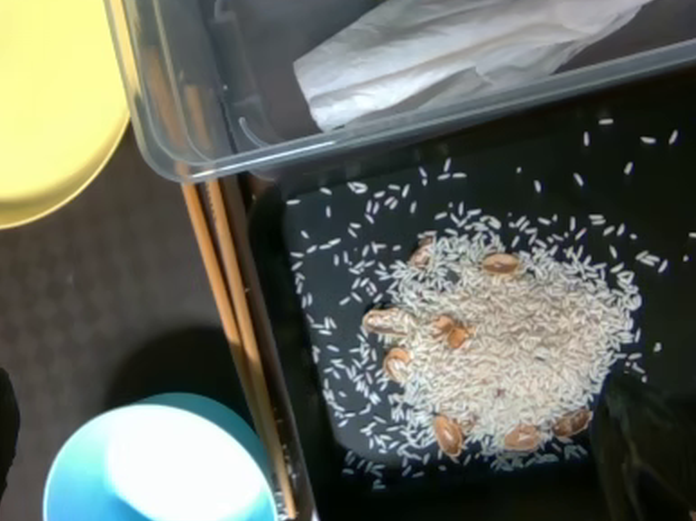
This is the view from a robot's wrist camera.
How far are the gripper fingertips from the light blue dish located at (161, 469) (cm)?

around 27.2 centimeters

